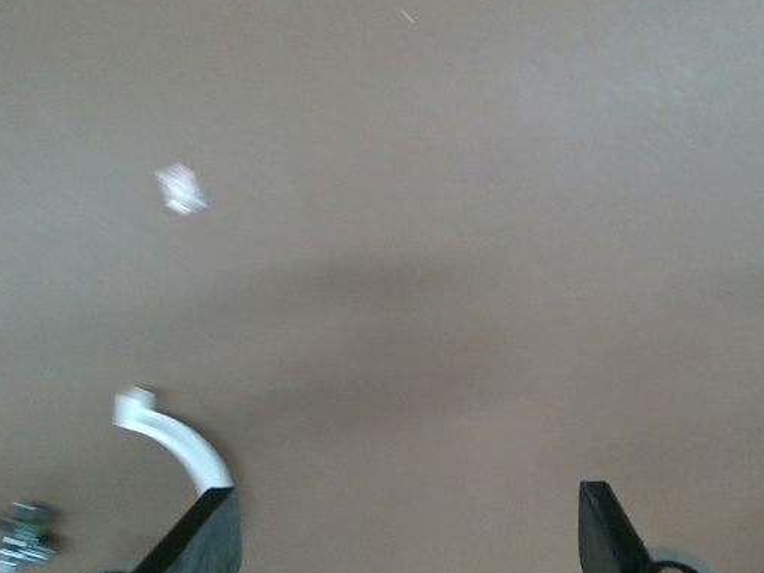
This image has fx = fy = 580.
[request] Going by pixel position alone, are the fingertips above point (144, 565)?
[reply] Yes.
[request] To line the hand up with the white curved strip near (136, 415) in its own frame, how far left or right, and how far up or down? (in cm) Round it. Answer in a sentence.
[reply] Go 24 cm left and 7 cm down.
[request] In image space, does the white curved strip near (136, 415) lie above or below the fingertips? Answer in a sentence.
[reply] The white curved strip near (136, 415) appears above the fingertips in the image.
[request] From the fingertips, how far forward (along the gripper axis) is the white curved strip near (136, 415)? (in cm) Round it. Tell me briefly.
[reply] About 29 cm along the axis.
